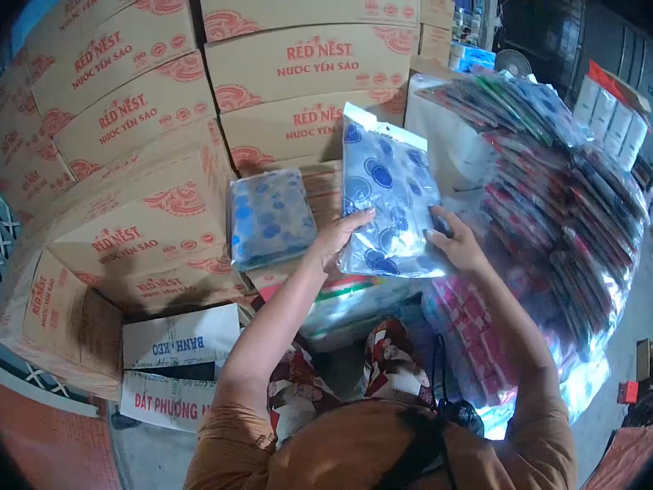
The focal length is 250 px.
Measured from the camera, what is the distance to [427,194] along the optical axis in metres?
0.429

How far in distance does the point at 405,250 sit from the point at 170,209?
0.471 meters

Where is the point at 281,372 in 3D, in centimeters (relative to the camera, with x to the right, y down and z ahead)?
(-11.3, 31.8, 56.3)

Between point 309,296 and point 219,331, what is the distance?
1.465 ft

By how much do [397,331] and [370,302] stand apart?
133mm

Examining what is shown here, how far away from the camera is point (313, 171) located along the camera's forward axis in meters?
0.769

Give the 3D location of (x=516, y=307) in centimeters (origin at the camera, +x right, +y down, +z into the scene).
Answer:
(29.0, 9.6, 29.2)

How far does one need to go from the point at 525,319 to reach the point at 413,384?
323mm

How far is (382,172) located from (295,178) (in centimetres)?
37.5

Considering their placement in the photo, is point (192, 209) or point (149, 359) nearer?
point (192, 209)

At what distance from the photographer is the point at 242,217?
0.596m

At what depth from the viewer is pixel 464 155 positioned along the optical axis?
1.656 ft

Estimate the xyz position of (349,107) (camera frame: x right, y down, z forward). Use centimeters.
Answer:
(4.3, -25.5, 41.7)

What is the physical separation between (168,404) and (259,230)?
22.78 inches

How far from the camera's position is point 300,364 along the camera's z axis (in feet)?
2.050

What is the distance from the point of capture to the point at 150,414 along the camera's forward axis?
46.9cm

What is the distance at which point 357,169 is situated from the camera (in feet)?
1.263

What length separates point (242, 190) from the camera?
669mm

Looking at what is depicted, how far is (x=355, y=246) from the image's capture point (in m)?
0.361
